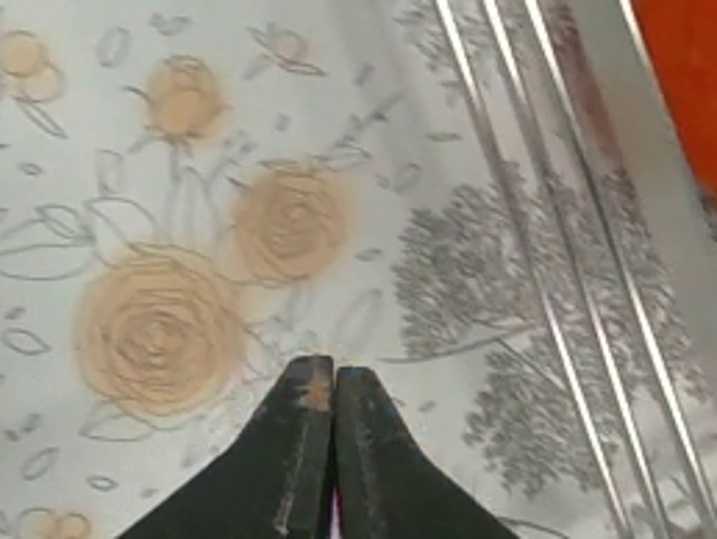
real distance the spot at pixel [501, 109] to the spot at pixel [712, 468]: 0.119m
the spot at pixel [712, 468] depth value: 0.310m
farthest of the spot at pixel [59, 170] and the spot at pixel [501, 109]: The spot at pixel [501, 109]
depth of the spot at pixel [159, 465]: 0.255m
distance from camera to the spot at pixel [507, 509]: 0.288m
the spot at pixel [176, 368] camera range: 0.257m
